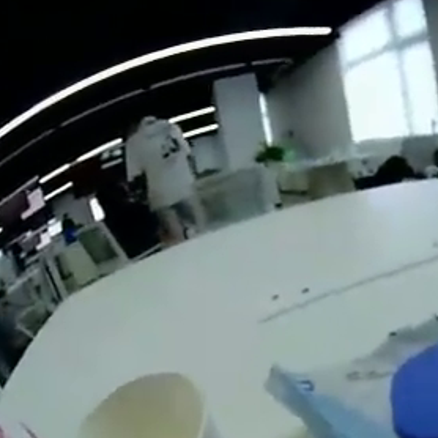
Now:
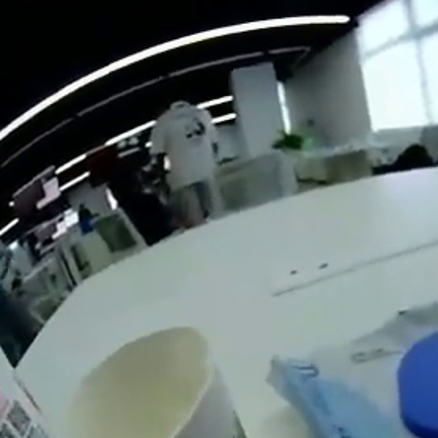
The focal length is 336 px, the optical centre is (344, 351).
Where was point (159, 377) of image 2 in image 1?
[155, 418]
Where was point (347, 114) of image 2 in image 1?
[328, 125]
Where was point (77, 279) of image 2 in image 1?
[62, 291]
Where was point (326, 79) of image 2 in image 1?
[308, 90]
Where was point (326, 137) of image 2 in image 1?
[307, 149]
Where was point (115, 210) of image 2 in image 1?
[98, 222]
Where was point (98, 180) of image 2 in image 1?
[82, 190]
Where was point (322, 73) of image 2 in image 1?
[303, 84]
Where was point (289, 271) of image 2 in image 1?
[274, 295]
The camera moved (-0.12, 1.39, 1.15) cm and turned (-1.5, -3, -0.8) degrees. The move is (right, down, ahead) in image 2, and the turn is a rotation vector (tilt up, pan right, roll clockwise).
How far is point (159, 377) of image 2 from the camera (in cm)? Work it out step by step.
In image 1: (155, 418)
Lens distortion: too large to triangulate
Depth by eye ≈ 11.8 cm
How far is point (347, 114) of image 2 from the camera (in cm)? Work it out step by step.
In image 1: (328, 125)
Lens distortion: too large to triangulate
Depth by eye ≈ 394.9 cm
